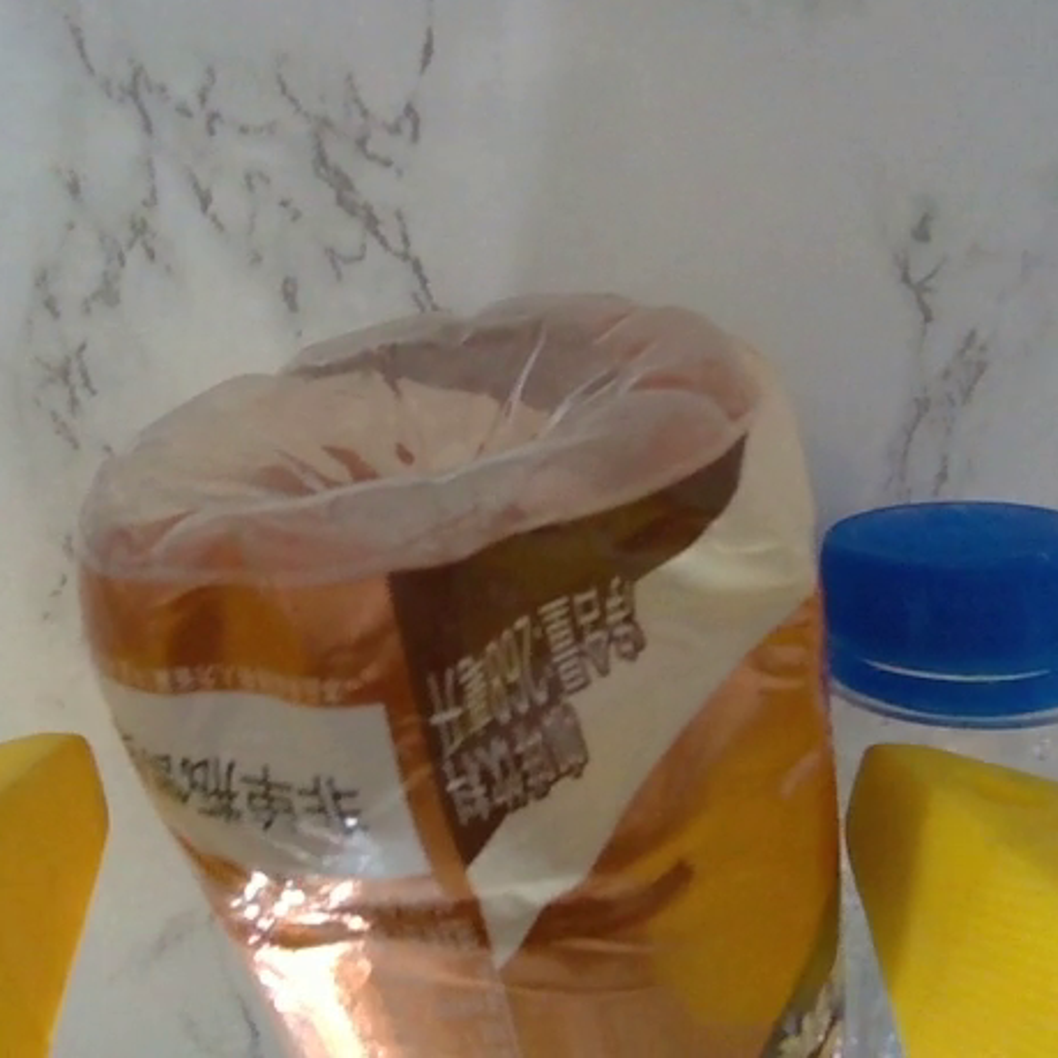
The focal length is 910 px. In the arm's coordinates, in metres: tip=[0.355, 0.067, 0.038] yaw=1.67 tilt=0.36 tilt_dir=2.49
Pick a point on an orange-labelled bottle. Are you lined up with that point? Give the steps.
Orange-labelled bottle: at (469, 713)
Going straight down, the gripper lands at: (474, 782)
Offset right in the picture ≈ -0.009 m
Offset up in the picture ≈ 0.026 m
Picture right, in the arm's axes = (cos(yaw), sin(yaw)) = (cos(1.67), sin(1.67)) = (-0.099, 0.995)
Picture up, in the arm's axes = (-sin(yaw), cos(yaw)) = (-0.995, -0.099)
Move = offset right * picture right + offset up * picture up = -0.009 * (-0.099, 0.995) + 0.026 * (-0.995, -0.099) = (-0.025, -0.012) m
Goal = tip + move = (0.355, 0.067) + (-0.025, -0.012) = (0.330, 0.055) m
Distance to move = sqrt((-0.025)^2 + (-0.012)^2) = 0.028 m
Lined up (within 0.02 m)? 0.028 >= 0.02, so no
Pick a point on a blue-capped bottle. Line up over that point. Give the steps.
Blue-capped bottle: at (966, 609)
Going straight down, the gripper lands at: (474, 782)
Offset right in the picture ≈ 0.051 m
Offset up in the picture ≈ 0.017 m
Picture right, in the arm's axes = (cos(yaw), sin(yaw)) = (cos(1.67), sin(1.67)) = (-0.099, 0.995)
Picture up, in the arm's axes = (-sin(yaw), cos(yaw)) = (-0.995, -0.099)
Move = offset right * picture right + offset up * picture up = 0.051 * (-0.099, 0.995) + 0.017 * (-0.995, -0.099) = (-0.022, 0.049) m
Goal = tip + move = (0.355, 0.067) + (-0.022, 0.049) = (0.333, 0.116) m
Distance to move = sqrt((-0.022)^2 + 0.049^2) = 0.054 m
Lined up to begin with (within 0.02 m)? 0.054 >= 0.02, so no
